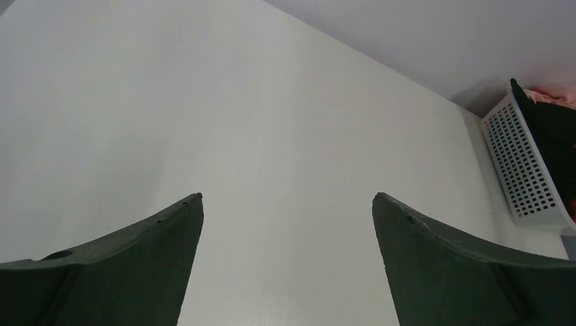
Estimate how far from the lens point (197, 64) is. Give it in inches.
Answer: 16.4 inches
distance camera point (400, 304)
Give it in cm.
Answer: 11.3 centimetres
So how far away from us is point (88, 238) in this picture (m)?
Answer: 0.273 metres
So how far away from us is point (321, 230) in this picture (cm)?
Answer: 39.5 centimetres
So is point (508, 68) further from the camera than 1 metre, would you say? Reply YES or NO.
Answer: NO
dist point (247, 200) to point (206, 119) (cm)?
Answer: 12.0 centimetres
